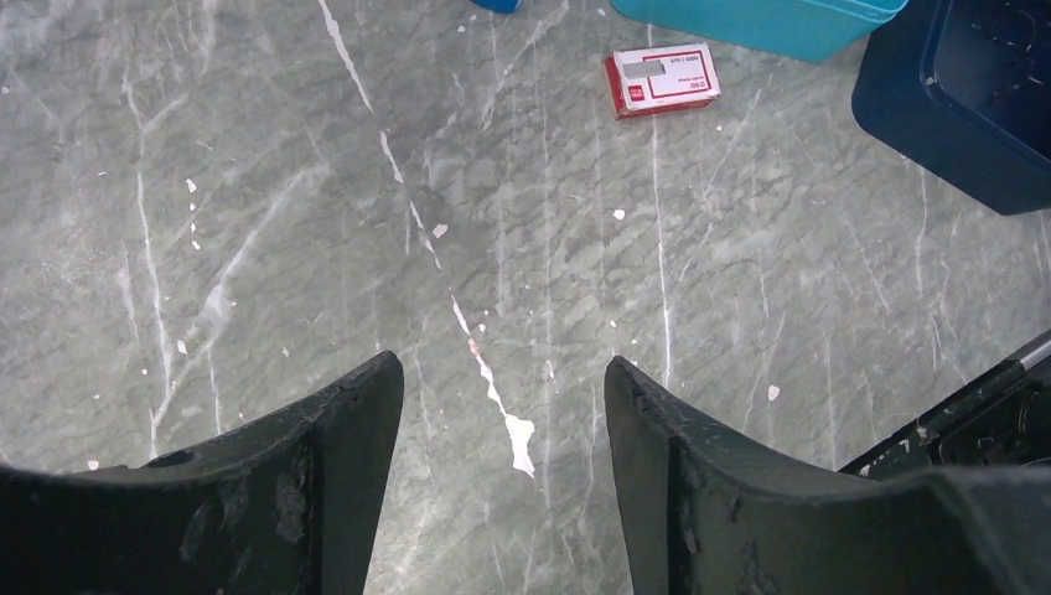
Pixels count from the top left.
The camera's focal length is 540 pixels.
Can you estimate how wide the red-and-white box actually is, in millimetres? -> 39
